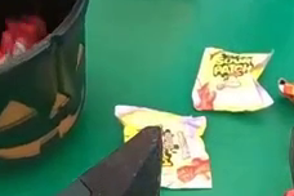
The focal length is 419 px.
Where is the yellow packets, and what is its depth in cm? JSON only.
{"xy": [173, 147], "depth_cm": 34.0}
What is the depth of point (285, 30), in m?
0.474
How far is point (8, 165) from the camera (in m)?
0.302
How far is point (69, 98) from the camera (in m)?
0.307
